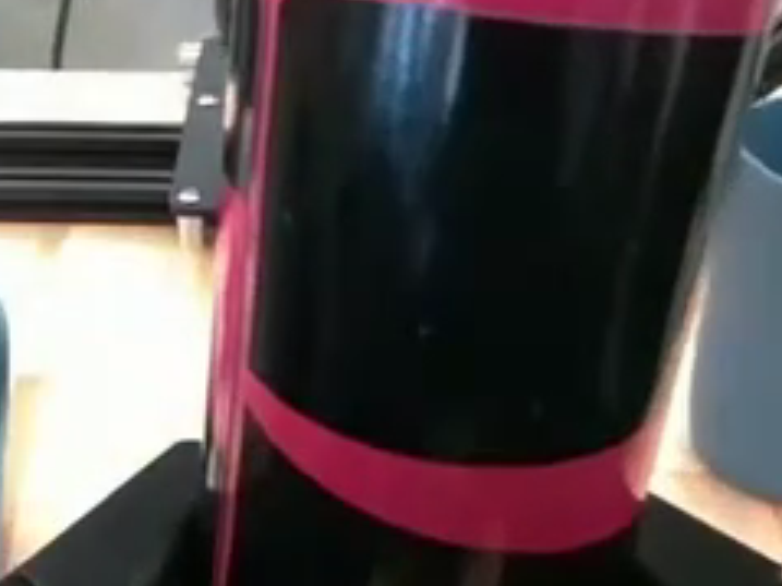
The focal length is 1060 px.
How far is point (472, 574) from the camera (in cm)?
7.4
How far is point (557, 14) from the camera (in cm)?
6.1
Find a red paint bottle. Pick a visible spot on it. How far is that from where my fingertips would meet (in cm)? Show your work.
Where the fingertips would meet: pixel (372, 499), depth: about 11.0 cm
Red paint bottle: pixel (492, 306), depth: about 6.7 cm
Forward = object depth - fingertip depth = 6.7 - 11.0 = -4.3 cm
Right of the fingertips: about 0.4 cm
Down from the fingertips: about -2.0 cm
Straight-line distance = sqrt(forward^2 + right^2 + down^2) = sqrt((-4.3)^2 + 0.4^2 + (-2.0)^2) = 4.8 cm
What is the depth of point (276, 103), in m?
0.071
